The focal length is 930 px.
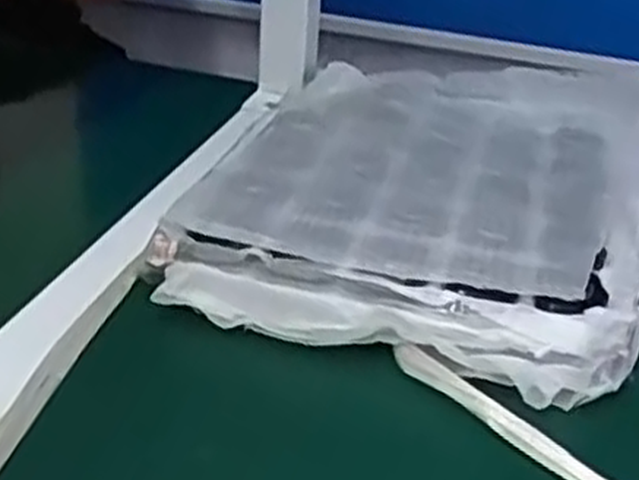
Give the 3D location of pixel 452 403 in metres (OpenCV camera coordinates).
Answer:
(0.064, 0.079, 0.446)

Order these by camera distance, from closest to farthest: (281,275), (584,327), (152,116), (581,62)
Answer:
(584,327) < (281,275) < (581,62) < (152,116)

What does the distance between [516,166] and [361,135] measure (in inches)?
4.01

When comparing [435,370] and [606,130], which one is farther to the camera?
[606,130]

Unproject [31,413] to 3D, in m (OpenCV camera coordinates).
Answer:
(-0.125, 0.076, 0.430)

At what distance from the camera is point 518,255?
1.630 feet

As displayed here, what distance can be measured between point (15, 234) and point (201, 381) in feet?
2.862

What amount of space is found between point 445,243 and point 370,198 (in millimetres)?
61

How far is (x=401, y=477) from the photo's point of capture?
418mm

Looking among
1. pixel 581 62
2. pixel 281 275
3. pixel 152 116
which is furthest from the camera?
pixel 152 116

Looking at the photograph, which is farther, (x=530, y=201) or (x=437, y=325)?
(x=530, y=201)

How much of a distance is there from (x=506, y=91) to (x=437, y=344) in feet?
0.953

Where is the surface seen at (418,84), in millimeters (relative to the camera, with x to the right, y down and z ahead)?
(73, -114, 678)

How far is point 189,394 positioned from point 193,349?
30 millimetres

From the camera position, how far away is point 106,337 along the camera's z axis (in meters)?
0.467

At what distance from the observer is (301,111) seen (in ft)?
2.127

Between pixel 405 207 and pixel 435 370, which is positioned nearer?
pixel 435 370

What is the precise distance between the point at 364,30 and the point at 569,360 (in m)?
0.706

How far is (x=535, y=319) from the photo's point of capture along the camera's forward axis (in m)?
0.455

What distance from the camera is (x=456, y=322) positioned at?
0.462 meters

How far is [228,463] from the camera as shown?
1.384 feet

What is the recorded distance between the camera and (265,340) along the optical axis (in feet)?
1.588

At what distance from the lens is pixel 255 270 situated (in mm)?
496
